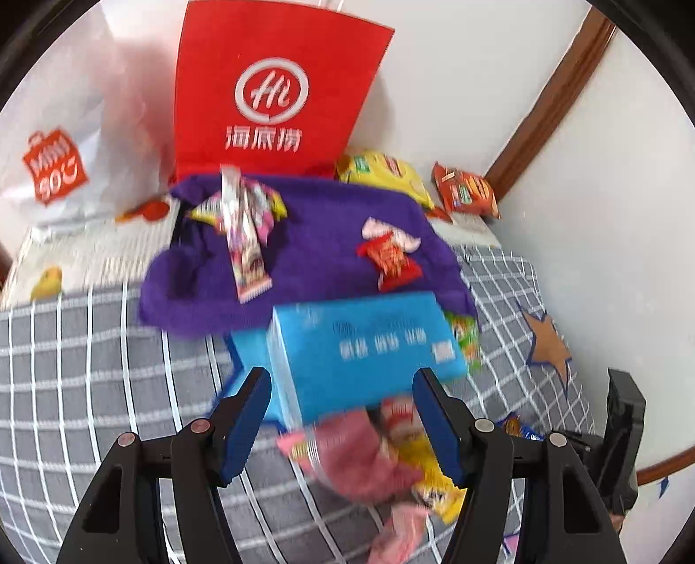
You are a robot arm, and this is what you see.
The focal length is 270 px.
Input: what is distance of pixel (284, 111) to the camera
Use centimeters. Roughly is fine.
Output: Maybe 27 cm.
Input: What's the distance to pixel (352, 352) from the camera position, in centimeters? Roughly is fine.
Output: I'd say 19 cm.
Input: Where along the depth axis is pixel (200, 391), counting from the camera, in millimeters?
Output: 182 mm or so.
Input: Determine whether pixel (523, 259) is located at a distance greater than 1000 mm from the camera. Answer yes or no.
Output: no
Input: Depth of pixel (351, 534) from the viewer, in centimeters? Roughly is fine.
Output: 14 cm.
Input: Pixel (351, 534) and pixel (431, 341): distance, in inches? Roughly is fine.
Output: About 7 in apart.
